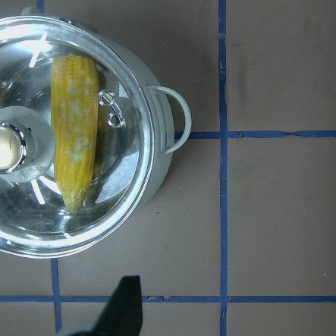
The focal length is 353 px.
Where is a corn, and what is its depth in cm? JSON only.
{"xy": [75, 138], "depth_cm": 39.2}
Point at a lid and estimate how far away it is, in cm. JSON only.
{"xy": [127, 200], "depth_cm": 36.6}
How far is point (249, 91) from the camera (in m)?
0.474
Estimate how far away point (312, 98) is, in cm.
47.3
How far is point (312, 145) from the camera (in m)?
0.481
